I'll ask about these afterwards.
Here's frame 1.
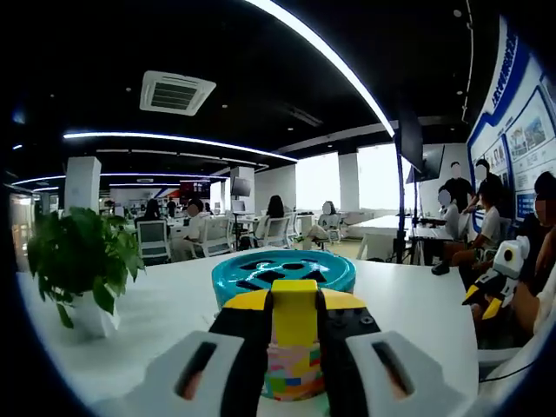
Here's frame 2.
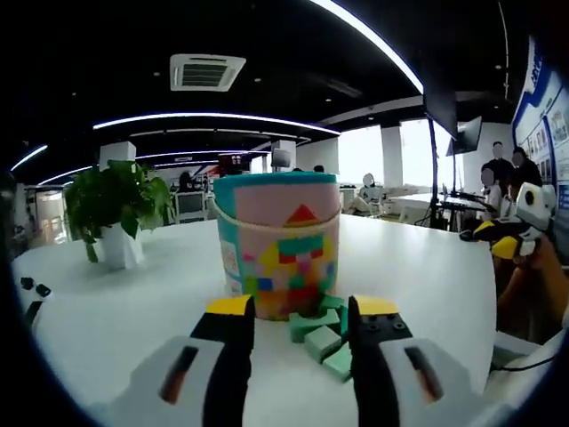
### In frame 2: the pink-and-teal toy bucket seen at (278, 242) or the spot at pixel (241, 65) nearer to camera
The pink-and-teal toy bucket seen at (278, 242)

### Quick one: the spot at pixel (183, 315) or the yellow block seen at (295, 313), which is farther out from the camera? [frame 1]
The spot at pixel (183, 315)

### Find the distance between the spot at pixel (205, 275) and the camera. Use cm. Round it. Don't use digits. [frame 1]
Sixty-eight centimetres

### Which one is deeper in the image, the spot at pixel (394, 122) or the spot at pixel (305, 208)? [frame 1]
The spot at pixel (305, 208)

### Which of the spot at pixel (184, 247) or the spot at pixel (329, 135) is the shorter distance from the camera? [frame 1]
The spot at pixel (184, 247)

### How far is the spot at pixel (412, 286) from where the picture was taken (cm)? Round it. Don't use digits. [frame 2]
Twenty-nine centimetres

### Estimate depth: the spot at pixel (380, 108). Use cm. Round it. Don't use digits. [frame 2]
Three hundred sixty-four centimetres

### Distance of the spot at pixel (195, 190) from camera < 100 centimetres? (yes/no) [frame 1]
No

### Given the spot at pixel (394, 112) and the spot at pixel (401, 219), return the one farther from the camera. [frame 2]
The spot at pixel (394, 112)

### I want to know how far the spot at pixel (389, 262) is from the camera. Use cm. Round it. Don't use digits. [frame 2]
Forty centimetres

